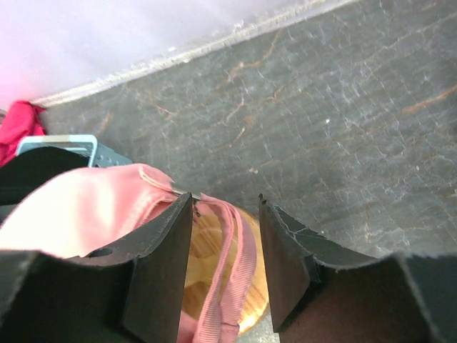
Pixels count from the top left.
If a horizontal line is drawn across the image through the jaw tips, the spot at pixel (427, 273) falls below it.
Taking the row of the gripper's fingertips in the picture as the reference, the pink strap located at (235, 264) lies below it.
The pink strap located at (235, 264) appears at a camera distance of 7.0 inches.
